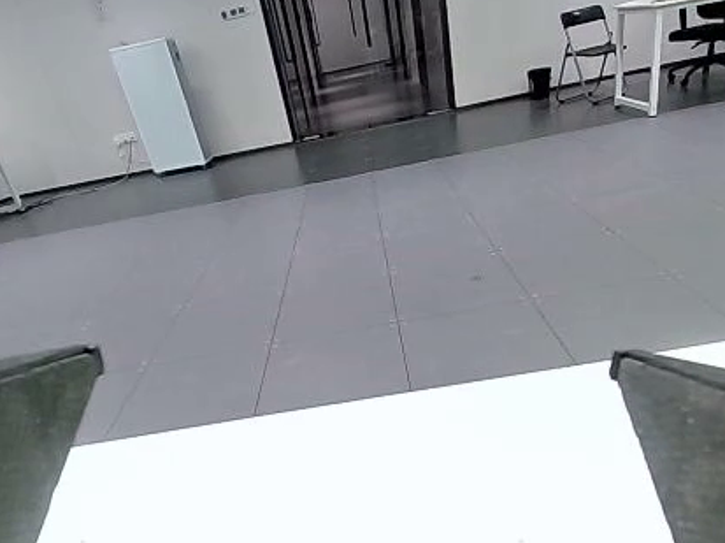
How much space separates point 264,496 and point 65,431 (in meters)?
0.271

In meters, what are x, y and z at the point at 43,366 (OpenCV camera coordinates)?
(-0.048, 0.014, 0.079)

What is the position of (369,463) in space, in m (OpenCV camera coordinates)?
(0.005, 0.125, 0.337)

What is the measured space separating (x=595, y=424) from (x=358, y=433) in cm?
15.6

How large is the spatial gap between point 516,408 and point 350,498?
13.0 centimetres

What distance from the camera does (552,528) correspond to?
27.1 cm

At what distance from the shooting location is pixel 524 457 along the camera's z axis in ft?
1.044

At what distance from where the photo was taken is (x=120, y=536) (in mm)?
319

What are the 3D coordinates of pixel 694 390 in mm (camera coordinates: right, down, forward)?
(46, 17, 73)

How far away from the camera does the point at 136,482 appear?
361mm

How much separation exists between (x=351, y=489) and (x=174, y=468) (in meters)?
0.136

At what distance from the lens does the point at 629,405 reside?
3.58 inches

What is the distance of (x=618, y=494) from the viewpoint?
11.11 inches

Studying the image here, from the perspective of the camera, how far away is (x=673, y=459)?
0.251 feet

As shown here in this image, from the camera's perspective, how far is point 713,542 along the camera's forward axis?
67mm

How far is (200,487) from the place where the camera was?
1.128 ft

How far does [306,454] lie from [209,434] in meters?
0.086
